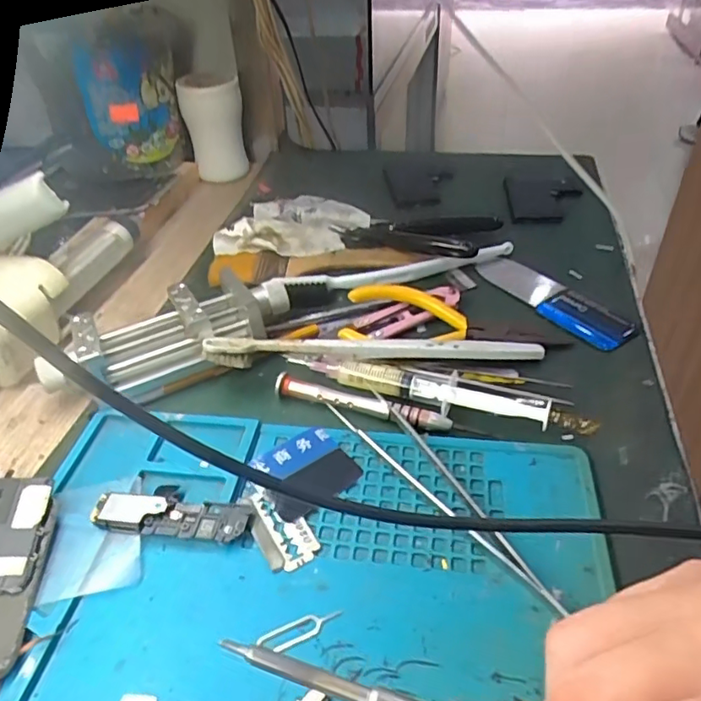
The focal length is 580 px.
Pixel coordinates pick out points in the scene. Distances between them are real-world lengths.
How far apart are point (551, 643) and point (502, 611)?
1.86 inches

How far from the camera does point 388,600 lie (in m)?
0.225

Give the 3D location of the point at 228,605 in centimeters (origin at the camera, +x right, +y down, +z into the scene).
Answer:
(-4.7, 9.8, 22.4)

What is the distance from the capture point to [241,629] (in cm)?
21.8

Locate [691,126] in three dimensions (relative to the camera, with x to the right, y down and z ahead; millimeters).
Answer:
(1434, -943, 2448)

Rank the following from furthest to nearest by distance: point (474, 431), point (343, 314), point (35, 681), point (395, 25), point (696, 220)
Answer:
point (395, 25) > point (696, 220) > point (343, 314) > point (474, 431) > point (35, 681)

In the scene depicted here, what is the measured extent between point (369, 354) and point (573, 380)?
0.109 m

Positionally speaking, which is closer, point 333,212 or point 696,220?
point 333,212

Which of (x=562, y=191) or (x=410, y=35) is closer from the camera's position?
(x=562, y=191)

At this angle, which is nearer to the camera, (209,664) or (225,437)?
(209,664)

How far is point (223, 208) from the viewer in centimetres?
50.0

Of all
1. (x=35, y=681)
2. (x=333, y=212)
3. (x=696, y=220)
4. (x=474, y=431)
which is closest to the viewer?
(x=35, y=681)

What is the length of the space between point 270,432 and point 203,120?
33.9 cm

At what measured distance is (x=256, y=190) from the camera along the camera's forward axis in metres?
0.519

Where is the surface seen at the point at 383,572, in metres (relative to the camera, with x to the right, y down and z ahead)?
(0.013, 0.090, 0.235)

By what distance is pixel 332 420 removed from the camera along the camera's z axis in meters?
0.297

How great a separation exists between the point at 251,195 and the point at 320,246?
0.127 m

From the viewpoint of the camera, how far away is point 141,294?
404mm

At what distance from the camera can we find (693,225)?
100.1 centimetres

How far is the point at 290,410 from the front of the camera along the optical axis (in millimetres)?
309

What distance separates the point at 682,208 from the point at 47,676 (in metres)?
1.138

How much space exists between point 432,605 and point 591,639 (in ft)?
0.225

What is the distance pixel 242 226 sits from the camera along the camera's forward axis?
415 millimetres
